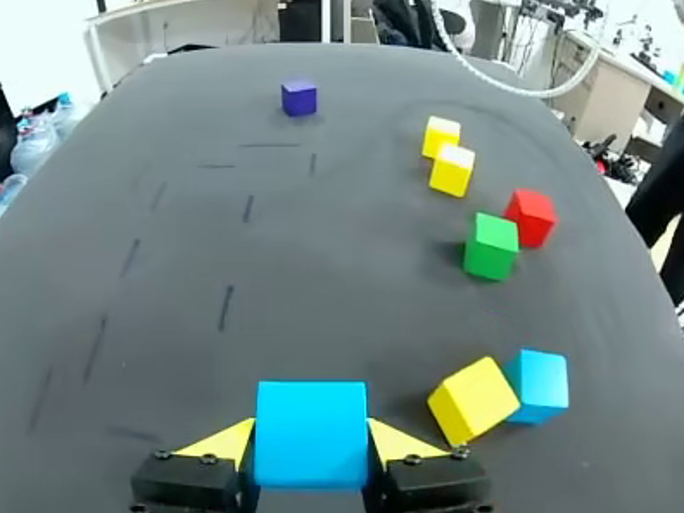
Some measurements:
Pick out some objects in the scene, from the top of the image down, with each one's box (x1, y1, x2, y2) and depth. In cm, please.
1. purple cube: [282, 81, 318, 117]; 35.0 cm
2. plastic water bottle: [54, 92, 78, 143]; 127.6 cm
3. yellow cube: [421, 116, 461, 159]; 29.1 cm
4. plastic water bottle: [10, 116, 59, 176]; 117.4 cm
5. yellow cube: [428, 145, 475, 197]; 26.2 cm
6. red cube: [504, 188, 558, 249]; 22.6 cm
7. green cube: [465, 212, 520, 280]; 20.7 cm
8. yellow cube: [428, 358, 520, 446]; 15.0 cm

